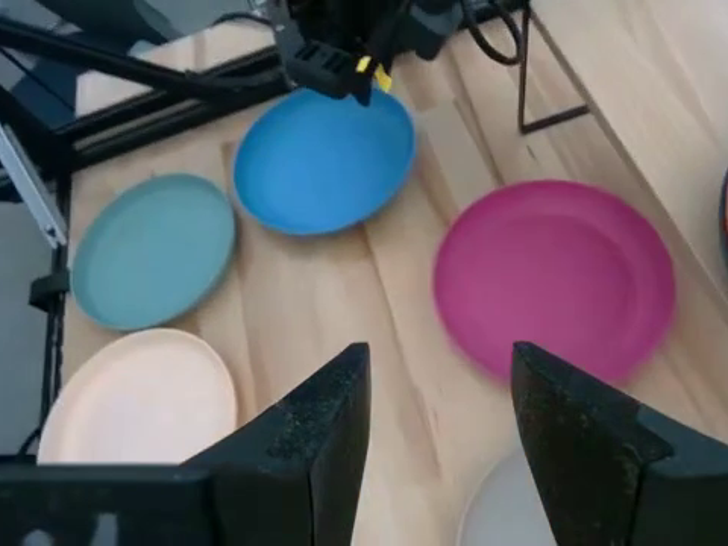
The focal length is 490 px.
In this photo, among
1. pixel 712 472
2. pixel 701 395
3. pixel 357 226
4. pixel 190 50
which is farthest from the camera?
pixel 190 50

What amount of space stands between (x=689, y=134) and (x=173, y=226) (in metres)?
0.496

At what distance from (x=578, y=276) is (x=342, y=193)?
0.823 feet

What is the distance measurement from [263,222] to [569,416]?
1.497ft

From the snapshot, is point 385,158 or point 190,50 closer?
point 385,158

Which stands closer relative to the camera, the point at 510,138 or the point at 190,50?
the point at 510,138

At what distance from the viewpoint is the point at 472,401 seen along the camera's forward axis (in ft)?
1.322

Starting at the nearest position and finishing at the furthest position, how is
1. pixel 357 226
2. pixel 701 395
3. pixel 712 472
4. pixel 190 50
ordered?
pixel 712 472, pixel 701 395, pixel 357 226, pixel 190 50

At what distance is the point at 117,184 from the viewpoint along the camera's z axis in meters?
0.620

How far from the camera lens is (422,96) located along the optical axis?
56.9 cm

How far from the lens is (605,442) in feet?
0.213

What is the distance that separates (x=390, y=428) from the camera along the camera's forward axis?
16.13 inches

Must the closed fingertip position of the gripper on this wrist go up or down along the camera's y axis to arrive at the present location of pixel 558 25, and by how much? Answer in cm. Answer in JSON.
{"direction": "up", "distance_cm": 21.1}

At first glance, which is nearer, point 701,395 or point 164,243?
point 701,395

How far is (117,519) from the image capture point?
0.036 meters

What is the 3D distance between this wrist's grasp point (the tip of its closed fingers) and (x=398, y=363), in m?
0.331

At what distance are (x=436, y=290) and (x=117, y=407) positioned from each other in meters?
0.317

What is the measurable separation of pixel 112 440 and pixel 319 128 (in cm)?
37.7

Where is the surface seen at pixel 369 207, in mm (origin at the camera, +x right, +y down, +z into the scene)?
(7, -67, 498)

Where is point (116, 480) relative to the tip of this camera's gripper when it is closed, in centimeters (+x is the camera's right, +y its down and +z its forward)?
(-3.6, -0.4, -7.3)

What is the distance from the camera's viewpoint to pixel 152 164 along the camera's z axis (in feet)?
2.039

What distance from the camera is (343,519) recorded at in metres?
0.079

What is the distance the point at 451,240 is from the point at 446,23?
0.185 m

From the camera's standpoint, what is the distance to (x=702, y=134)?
303mm

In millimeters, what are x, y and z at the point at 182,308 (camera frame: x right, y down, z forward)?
(-177, 35, 496)

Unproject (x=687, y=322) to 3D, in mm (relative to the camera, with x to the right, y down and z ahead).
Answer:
(272, 41, 389)

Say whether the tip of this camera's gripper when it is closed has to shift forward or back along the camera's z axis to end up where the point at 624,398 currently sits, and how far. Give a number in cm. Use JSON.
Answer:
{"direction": "back", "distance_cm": 3.4}
